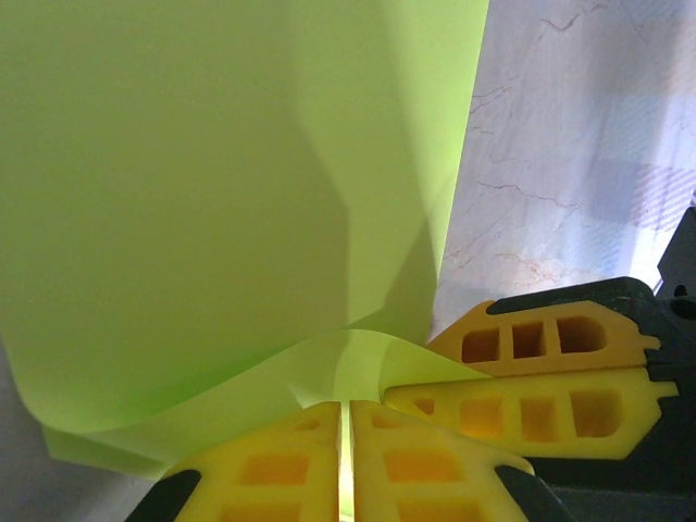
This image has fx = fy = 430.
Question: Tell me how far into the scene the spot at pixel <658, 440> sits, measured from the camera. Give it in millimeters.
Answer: 79 mm

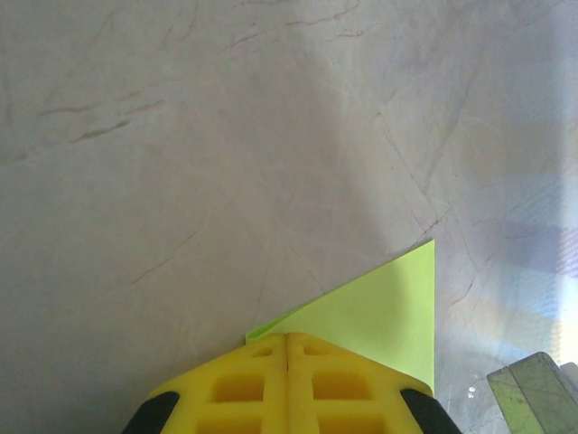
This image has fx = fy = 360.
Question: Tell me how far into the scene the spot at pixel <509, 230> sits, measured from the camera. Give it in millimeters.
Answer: 203 mm

